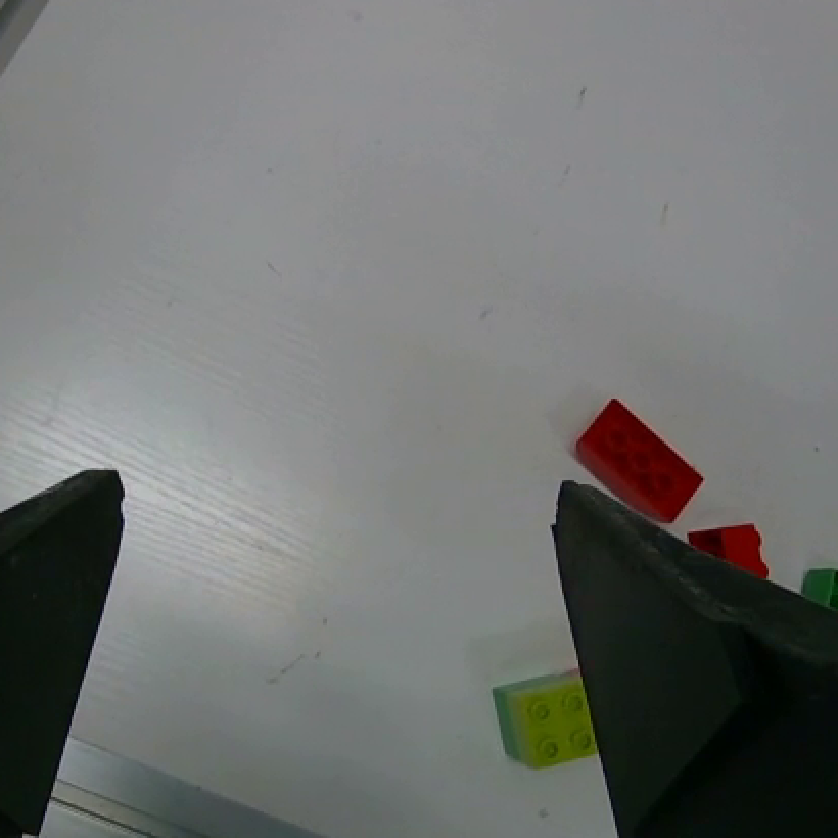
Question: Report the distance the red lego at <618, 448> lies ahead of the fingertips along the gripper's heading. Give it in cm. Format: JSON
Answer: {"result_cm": 15.9}

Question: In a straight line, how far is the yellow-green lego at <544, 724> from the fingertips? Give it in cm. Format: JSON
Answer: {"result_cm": 25.4}

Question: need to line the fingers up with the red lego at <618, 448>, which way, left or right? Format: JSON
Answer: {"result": "right"}

